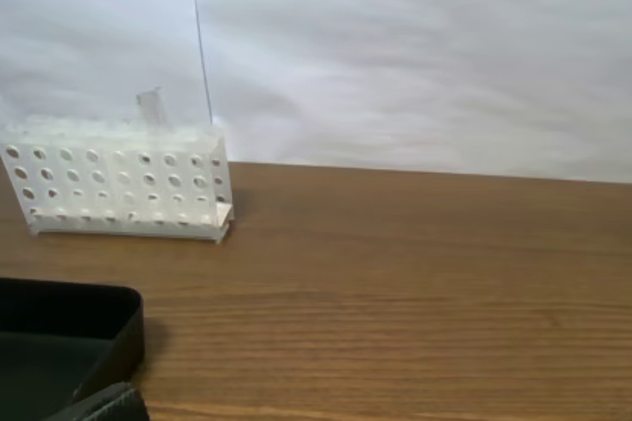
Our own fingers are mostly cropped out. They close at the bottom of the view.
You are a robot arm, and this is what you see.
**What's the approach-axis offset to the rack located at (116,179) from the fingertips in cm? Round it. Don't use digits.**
thirty-four centimetres

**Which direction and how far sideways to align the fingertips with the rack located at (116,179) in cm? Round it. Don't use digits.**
twenty-five centimetres to the left

